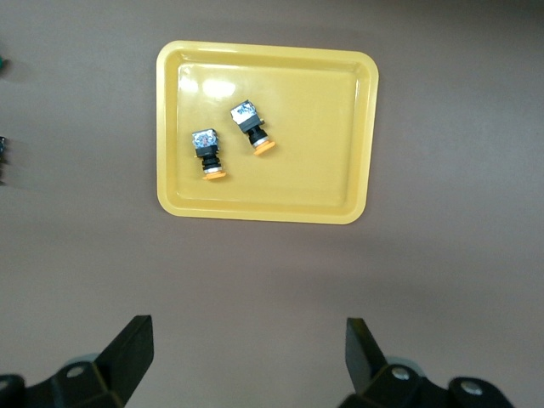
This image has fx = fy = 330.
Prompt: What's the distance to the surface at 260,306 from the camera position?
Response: Around 58.2 cm.

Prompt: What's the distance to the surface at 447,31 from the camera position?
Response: Around 50.9 cm.

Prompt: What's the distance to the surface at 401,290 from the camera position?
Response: Around 58.1 cm.

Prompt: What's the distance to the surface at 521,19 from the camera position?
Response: Around 50.8 cm.

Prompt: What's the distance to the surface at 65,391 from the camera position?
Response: Around 9.7 cm.

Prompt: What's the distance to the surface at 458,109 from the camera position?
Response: Around 53.0 cm.

